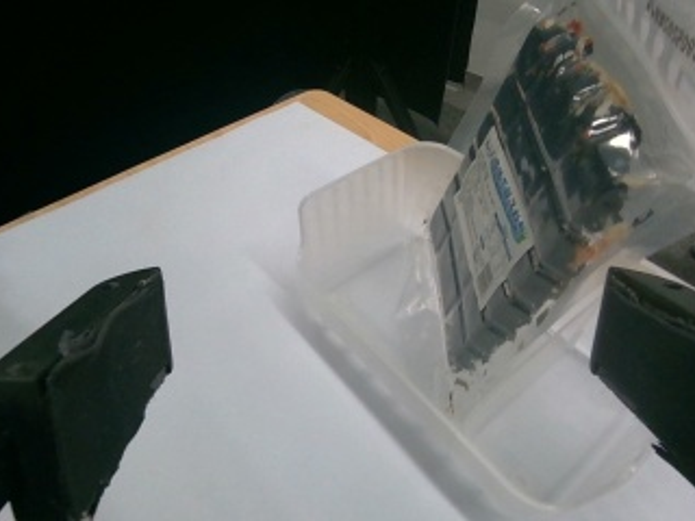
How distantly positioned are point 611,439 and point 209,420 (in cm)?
25.9

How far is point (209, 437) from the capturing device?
12.00 inches

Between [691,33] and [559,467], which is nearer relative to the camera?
[691,33]

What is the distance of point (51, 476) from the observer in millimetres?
61

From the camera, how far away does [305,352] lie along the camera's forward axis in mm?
346

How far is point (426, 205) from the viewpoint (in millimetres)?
402

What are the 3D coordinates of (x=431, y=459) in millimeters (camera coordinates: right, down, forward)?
(52, 123, 293)

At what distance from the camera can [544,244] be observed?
21.4cm

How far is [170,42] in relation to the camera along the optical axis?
4.280 ft

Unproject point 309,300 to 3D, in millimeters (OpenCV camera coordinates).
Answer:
(-30, 32, 378)

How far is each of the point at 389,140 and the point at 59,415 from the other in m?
0.54

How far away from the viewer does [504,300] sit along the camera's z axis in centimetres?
24.2

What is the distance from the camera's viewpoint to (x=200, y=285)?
390mm

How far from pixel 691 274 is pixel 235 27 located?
1.45 metres

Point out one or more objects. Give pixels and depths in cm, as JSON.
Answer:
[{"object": "bag", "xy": [535, 183], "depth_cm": 22.8}]

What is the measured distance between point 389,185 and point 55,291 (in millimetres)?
291

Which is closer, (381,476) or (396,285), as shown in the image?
(381,476)

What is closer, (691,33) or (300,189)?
(691,33)
